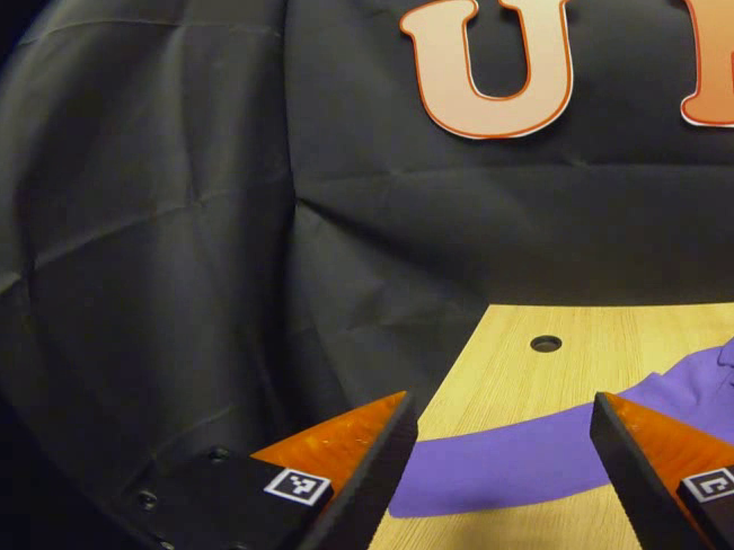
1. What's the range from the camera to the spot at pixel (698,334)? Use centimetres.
43 cm.
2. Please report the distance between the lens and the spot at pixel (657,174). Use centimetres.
41 cm.
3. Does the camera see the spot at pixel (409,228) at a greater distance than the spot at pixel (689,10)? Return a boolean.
True
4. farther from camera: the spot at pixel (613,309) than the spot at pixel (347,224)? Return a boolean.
False
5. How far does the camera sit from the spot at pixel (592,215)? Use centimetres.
52 cm.
